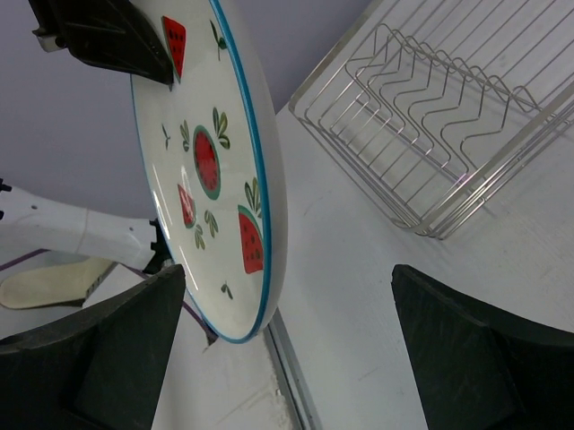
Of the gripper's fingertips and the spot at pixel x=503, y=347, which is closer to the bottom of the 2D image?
The spot at pixel x=503, y=347
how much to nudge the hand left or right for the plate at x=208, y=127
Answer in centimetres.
Left: 4.1 cm
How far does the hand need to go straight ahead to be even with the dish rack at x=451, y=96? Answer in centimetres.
36.0 cm
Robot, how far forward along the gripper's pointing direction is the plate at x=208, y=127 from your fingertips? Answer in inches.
3.0 in
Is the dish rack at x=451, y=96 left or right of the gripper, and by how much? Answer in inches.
Right: 8.8 in
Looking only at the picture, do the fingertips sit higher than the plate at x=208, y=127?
No
